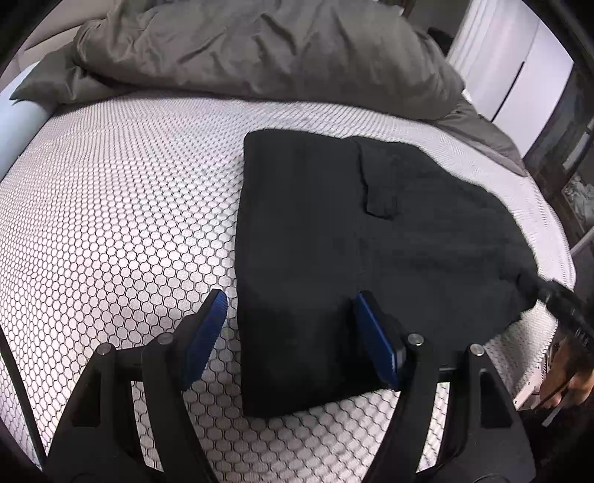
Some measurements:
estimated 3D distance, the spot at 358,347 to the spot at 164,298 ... 12.8cm
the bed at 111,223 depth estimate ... 15.8cm
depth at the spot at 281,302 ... 12.8cm
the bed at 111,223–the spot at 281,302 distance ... 16.6cm
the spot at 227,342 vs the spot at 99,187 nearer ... the spot at 227,342
